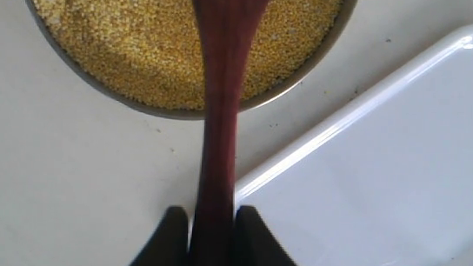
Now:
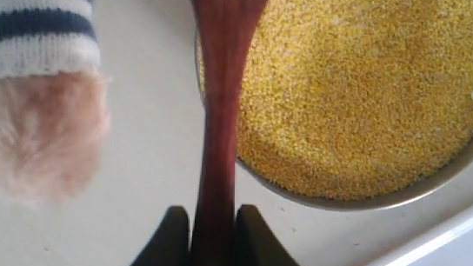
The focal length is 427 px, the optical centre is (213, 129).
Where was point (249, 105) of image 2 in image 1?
[91, 11]
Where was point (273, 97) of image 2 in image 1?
[118, 2]
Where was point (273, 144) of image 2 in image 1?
[124, 55]
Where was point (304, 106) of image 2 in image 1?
[157, 12]
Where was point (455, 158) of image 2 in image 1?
[309, 59]
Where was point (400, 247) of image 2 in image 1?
[275, 155]
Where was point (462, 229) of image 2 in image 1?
[331, 133]
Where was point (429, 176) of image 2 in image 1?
[285, 77]
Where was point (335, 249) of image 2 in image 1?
hidden
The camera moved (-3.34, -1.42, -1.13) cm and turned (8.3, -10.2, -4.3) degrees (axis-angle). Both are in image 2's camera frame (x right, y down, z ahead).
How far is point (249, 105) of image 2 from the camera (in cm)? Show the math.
Match in image 1: (91, 11)
Lens distortion: small
With the camera's turn undone = (91, 11) rotated by (-8.3, 10.2, 4.3) degrees = (179, 73)
Parallax in x = 179 - 249 = -70 px
Pixels from centre = 179 - 213 = -34 px
Depth = (focal length * move right - pixels from centre * move ahead) / parallax = (427 * (-3.34) - (-34) * (-1.13)) / (-70) = (-1426.18 - 38.42) / (-70) = -1464.6 / (-70) = 20.9 cm
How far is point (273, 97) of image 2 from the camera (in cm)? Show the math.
Match in image 1: (118, 2)
Lens distortion: small
With the camera's turn undone = (118, 2) rotated by (-8.3, 10.2, 4.3) degrees = (204, 65)
Parallax in x = 204 - 273 = -69 px
Pixels from centre = 204 - 213 = -9 px
Depth = (focal length * move right - pixels from centre * move ahead) / parallax = (427 * (-3.34) - (-9) * (-1.13)) / (-69) = (-1426.18 - 10.17) / (-69) = -1436.35 / (-69) = 20.8 cm
